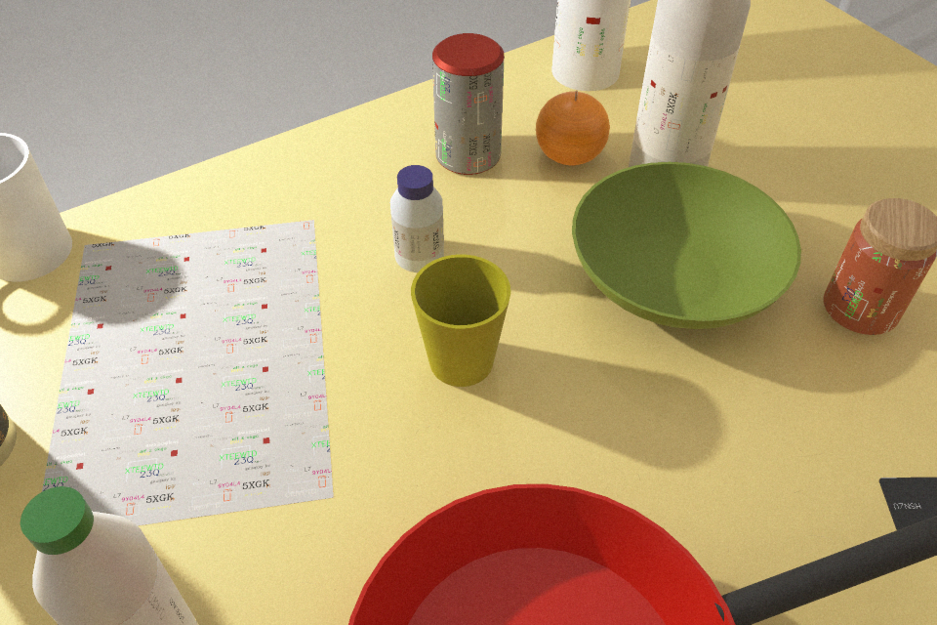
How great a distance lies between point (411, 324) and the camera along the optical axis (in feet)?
2.441

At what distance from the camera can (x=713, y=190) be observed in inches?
31.61

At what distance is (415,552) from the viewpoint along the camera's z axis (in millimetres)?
574

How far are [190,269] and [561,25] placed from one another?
45.8cm

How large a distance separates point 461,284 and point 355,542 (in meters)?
0.213

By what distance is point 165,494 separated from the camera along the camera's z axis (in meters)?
0.638

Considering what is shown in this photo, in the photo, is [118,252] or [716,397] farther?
[118,252]

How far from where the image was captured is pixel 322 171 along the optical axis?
87.4 centimetres

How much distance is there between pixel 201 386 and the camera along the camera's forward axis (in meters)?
0.702

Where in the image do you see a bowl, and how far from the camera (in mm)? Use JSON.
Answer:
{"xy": [685, 244], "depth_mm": 801}

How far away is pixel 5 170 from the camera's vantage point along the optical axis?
0.771 metres

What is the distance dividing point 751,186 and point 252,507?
0.504 m

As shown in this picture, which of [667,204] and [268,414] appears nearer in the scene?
[268,414]

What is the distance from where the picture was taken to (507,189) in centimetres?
85.6

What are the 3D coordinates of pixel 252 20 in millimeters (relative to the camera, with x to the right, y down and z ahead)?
(-600, -811, 2429)

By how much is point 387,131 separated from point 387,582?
509 millimetres

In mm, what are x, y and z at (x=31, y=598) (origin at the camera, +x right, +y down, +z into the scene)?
(-293, 192, 588)

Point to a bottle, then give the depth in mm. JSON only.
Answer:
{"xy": [97, 565], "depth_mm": 440}

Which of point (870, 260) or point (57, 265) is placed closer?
point (870, 260)
